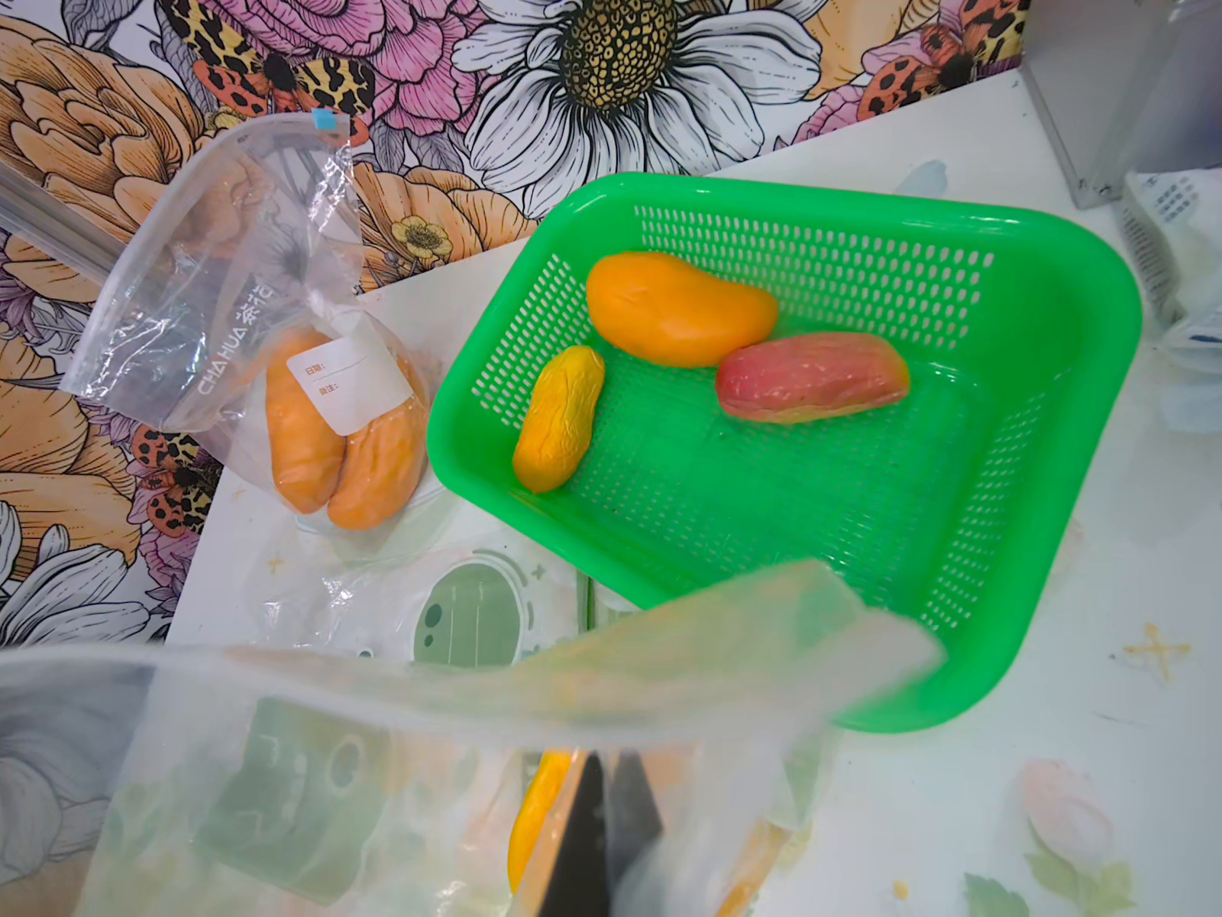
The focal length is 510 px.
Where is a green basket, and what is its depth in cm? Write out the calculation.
Position in the image: (926, 491)
Opposite edges: (538, 228), (1061, 534)
Apparent size = sqrt((1061 - 538)^2 + (534 - 228)^2) = 606 px
True size ≈ 38.2 cm
Depth = focal length * true size / apparent size = 510 * 38.2 / 606 = 32.1 cm
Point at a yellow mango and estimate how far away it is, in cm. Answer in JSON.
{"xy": [677, 316], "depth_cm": 38.1}
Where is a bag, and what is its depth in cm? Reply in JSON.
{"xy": [229, 345], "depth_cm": 34.3}
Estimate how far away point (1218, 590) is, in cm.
26.2
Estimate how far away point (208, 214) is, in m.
0.335
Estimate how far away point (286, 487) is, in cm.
43.9
